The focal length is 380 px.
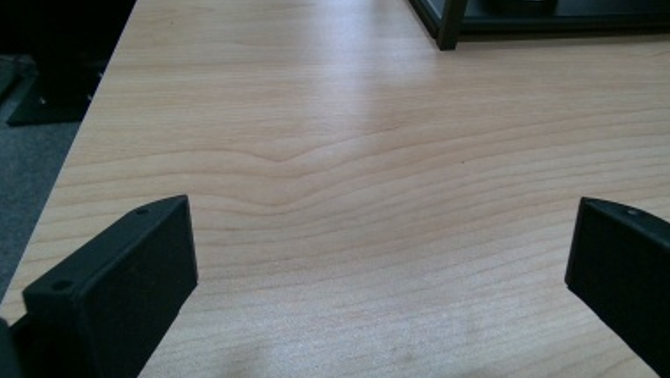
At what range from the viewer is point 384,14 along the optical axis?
267 mm

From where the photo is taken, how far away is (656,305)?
0.218ft

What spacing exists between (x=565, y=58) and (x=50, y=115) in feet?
4.404

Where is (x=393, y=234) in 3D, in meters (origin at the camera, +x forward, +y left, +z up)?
(0.143, -0.022, -0.017)

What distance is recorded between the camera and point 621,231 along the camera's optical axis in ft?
0.244

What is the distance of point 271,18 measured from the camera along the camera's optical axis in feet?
0.853

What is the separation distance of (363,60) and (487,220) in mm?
125

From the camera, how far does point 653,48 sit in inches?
9.49

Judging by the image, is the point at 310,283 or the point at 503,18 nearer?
the point at 310,283

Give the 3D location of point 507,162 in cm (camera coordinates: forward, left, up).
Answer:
(16.9, -7.7, 1.2)

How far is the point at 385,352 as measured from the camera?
11.5cm

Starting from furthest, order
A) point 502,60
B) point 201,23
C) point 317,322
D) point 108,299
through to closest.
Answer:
point 201,23 > point 502,60 > point 317,322 > point 108,299

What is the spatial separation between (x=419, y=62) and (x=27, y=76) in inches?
61.03

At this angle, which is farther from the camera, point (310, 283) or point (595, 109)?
point (595, 109)

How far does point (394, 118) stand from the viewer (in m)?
0.189

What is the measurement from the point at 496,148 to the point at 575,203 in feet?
0.133

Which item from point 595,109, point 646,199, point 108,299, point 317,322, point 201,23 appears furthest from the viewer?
point 201,23

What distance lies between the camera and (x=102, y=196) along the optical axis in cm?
15.4

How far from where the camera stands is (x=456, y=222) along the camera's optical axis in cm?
14.7

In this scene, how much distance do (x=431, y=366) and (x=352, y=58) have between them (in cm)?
17.4

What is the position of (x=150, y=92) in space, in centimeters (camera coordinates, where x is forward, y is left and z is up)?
(20.2, 9.7, 5.1)

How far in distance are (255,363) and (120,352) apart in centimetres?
5.4
